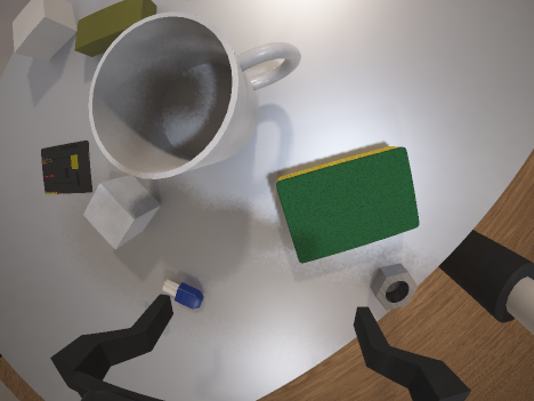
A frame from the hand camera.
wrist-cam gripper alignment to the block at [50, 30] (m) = left: 0.230; up: 0.213
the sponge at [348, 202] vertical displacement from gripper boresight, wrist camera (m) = up: 0.033
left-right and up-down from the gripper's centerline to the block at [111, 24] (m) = left: 0.144; up: 0.193
